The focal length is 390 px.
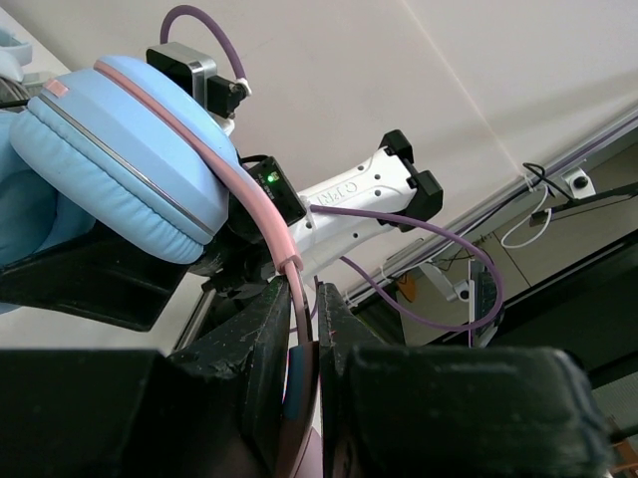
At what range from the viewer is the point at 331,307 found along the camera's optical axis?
0.356 feet

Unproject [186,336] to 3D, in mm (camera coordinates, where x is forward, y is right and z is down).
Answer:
(595, -201, 143)

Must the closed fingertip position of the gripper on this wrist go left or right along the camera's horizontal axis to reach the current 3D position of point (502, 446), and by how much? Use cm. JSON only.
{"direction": "right", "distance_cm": 2.0}

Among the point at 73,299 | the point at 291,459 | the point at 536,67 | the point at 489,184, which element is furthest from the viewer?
the point at 489,184

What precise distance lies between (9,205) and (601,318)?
12.405ft

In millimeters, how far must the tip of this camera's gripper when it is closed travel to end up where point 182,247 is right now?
52

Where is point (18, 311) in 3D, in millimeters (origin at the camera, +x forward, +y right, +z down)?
(429, -333, 76)

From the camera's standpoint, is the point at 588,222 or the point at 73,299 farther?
the point at 588,222

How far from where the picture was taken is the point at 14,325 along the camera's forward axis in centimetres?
41.9

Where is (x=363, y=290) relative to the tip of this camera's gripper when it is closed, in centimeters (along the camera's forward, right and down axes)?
(79.5, 11.3, 9.8)

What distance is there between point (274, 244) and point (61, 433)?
0.366 ft

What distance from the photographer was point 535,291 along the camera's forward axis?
3057 millimetres

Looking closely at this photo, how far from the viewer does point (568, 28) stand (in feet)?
2.15

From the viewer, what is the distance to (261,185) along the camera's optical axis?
0.31m

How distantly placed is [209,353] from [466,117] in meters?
0.78

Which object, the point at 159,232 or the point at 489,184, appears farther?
the point at 489,184

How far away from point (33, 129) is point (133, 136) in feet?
0.11

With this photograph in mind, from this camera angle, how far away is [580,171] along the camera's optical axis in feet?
2.36

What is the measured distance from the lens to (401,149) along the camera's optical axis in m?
0.45

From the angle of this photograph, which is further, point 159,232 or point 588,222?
point 588,222

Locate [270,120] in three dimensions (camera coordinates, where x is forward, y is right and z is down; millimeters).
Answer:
(791, -98, -246)

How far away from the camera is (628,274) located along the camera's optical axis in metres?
2.84

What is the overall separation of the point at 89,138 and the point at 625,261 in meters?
3.57

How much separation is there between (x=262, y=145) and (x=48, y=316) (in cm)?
50.6

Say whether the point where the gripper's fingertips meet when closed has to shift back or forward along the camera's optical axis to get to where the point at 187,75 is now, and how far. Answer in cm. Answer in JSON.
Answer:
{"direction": "forward", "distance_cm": 9.3}

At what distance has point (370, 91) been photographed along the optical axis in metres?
0.74

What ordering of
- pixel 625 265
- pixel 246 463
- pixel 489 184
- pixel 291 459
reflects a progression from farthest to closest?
pixel 625 265 > pixel 489 184 > pixel 291 459 > pixel 246 463
